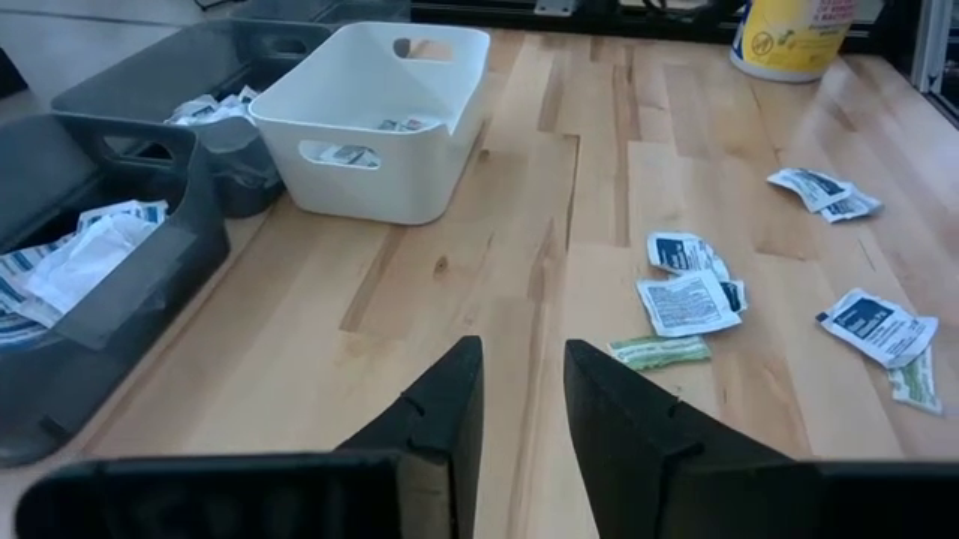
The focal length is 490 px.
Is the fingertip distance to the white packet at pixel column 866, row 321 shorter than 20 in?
yes
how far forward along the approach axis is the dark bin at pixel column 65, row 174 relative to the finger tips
24.2 cm more.
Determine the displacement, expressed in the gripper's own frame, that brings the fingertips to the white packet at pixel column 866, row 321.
Move the gripper 22.5 cm right, 7.3 cm down and 17.2 cm forward.
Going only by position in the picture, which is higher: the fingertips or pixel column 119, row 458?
In the picture, the fingertips appear higher than pixel column 119, row 458.
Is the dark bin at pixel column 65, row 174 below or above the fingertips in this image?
In the image, the dark bin at pixel column 65, row 174 is above the fingertips.
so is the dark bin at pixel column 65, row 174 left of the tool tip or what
yes
